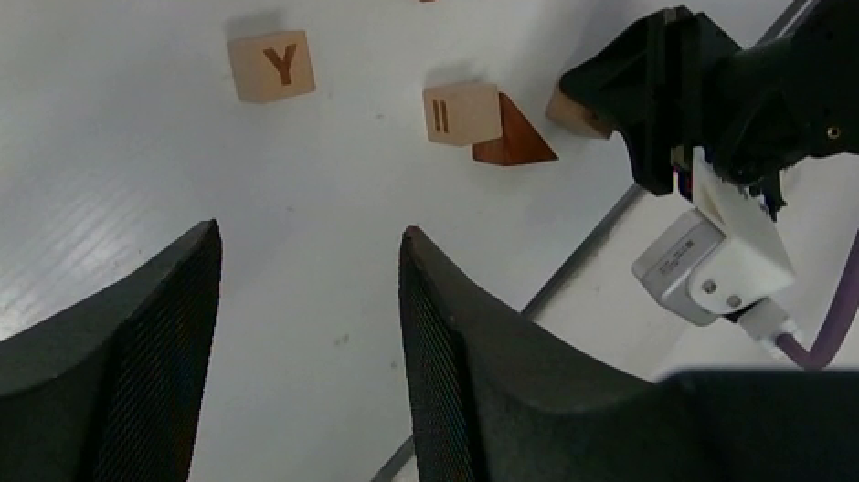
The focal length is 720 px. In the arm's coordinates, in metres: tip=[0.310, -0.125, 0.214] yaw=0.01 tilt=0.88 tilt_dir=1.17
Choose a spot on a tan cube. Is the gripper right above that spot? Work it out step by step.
Tan cube: pixel (269, 64)
Where the gripper would land: (129, 150)
Offset right in the image ≈ 0.059 m
Offset up in the image ≈ 0.040 m
Image right, in the arm's axes = (cos(yaw), sin(yaw)) = (cos(0.01), sin(0.01)) = (1.000, 0.010)
Image up, in the arm's axes = (-sin(yaw), cos(yaw)) = (-0.010, 1.000)
Move = offset right · image right + offset up · image up = 0.059 · (1.000, 0.010) + 0.040 · (-0.010, 1.000) = (0.059, 0.041) m
Goal = tip + move = (0.310, -0.125) + (0.059, 0.041) = (0.369, -0.084) m
Distance to move = √(0.059² + 0.041²) = 0.072 m
Lined up (within 0.02 m)? 0.072 ≥ 0.02, so no
